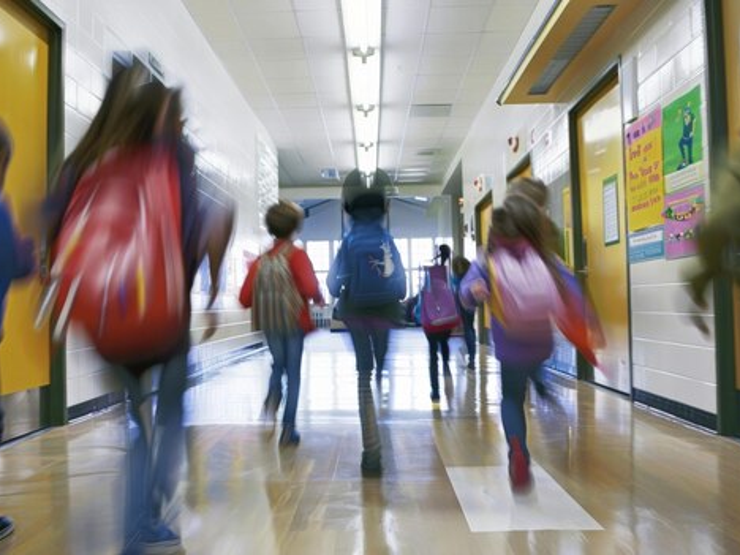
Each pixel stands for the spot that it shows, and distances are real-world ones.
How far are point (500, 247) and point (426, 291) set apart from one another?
2.49m

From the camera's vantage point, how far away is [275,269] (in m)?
3.25

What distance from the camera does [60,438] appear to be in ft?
10.8

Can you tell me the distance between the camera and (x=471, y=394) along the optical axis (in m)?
4.72

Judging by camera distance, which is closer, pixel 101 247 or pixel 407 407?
pixel 101 247

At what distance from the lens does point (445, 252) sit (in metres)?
5.60

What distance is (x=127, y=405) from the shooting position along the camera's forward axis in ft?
5.05

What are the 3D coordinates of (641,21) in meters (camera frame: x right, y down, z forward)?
(1.79, -1.69, 4.08)

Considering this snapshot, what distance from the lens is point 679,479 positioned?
7.87 ft

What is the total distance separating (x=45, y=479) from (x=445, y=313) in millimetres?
2946

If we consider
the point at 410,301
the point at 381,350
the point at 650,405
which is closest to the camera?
the point at 381,350

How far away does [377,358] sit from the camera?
2.73 meters

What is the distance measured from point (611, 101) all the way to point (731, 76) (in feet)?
5.44

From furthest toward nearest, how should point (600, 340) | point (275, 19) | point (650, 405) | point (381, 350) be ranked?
1. point (275, 19)
2. point (650, 405)
3. point (381, 350)
4. point (600, 340)

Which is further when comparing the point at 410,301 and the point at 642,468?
the point at 410,301

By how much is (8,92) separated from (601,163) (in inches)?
161

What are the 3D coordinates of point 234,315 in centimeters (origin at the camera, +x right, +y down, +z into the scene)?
(-189, 53, 861)

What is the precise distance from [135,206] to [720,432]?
9.99ft

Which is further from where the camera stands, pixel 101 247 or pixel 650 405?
pixel 650 405

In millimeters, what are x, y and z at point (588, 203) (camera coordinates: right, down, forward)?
(1835, -623, 5177)

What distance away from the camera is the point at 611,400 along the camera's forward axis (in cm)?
434

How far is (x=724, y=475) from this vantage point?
8.07ft

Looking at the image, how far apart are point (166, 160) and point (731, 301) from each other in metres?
2.93
